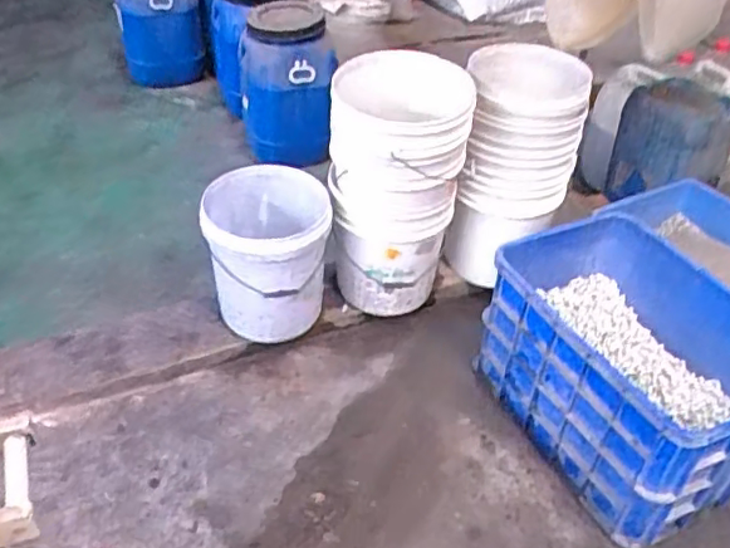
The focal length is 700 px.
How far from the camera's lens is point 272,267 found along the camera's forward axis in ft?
5.185

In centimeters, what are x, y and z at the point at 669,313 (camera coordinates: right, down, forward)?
(78.5, 10.2, 180.6)

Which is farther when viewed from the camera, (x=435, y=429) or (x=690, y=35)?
(x=690, y=35)

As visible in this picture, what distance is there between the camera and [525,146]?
1753 mm

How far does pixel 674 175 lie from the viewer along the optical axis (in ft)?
7.059

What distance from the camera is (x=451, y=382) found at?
1824 millimetres

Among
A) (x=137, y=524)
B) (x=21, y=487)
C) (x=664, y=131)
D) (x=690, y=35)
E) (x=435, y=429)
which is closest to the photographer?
(x=21, y=487)

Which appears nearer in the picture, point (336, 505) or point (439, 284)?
point (336, 505)

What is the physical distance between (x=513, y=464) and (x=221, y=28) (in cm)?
199.8

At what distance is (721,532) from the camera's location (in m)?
1.521

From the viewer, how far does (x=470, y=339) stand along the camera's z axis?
6.193 feet

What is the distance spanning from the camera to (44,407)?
64.36 inches

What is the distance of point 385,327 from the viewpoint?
1.905 m

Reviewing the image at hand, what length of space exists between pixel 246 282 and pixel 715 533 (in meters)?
1.174

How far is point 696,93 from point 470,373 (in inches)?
48.51

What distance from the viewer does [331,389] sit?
1782 mm

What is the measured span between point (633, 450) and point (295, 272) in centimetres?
80.6

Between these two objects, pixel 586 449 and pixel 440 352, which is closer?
pixel 586 449

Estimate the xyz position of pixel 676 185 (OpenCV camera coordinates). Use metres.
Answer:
(0.956, -0.272, 2.144)

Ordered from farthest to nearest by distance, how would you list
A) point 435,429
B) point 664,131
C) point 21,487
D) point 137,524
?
point 664,131 > point 435,429 > point 137,524 > point 21,487

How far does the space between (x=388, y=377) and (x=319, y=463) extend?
30.5 cm

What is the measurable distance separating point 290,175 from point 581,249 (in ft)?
2.535

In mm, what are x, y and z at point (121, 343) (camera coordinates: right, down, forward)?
(-616, 176, 1770)
